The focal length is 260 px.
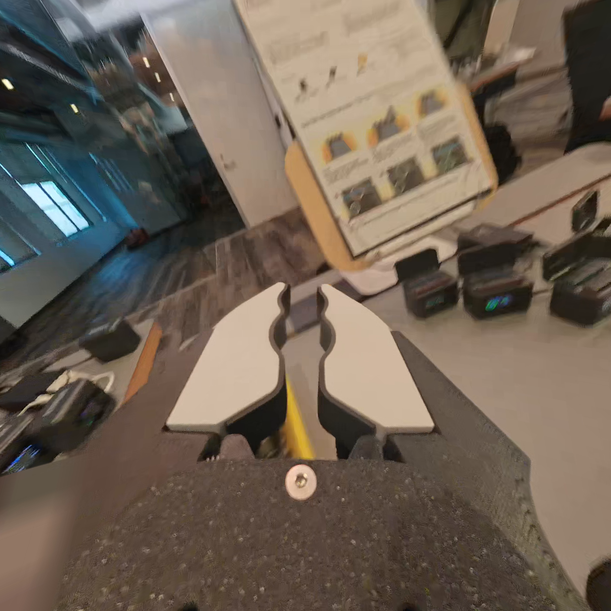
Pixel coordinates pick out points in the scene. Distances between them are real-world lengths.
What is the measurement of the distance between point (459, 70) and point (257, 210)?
274.8cm

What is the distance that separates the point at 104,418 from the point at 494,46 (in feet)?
8.766

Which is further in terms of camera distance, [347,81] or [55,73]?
[55,73]

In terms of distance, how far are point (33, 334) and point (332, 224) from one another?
191.56 inches

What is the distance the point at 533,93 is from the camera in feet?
14.598

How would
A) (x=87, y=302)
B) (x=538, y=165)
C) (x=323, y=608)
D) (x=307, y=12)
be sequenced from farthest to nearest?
(x=87, y=302) > (x=538, y=165) > (x=307, y=12) > (x=323, y=608)

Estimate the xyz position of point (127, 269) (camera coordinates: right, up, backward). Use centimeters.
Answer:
(-318.5, 64.2, -459.4)

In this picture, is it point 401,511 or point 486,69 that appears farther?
point 486,69

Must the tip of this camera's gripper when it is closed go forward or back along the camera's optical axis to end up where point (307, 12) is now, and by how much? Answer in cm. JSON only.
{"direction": "forward", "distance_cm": 25.7}

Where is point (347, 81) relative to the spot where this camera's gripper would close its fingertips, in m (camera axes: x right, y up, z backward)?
(0.069, 0.350, -0.268)

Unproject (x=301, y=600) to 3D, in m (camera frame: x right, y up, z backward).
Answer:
(-0.001, -0.042, -0.036)

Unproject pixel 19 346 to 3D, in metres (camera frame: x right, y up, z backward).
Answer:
(-3.651, -0.526, -3.269)

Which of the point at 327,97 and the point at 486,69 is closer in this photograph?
the point at 327,97

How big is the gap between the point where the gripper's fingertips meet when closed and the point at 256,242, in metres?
3.305

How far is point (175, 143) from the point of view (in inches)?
186.64

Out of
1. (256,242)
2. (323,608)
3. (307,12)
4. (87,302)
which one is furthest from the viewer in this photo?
(87,302)

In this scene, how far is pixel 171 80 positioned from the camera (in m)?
3.962

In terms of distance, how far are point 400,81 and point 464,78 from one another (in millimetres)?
2018

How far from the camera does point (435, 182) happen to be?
44.1 centimetres

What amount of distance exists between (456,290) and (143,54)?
5169mm

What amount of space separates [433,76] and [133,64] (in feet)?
16.652

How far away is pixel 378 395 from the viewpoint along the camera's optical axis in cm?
7.1

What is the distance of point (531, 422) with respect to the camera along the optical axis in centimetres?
26.5

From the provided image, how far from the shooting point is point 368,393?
0.234 feet

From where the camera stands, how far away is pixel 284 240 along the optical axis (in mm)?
2991

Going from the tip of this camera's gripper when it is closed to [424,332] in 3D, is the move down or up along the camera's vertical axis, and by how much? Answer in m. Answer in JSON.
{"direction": "down", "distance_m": 0.052}

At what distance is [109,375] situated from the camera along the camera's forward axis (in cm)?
44.1
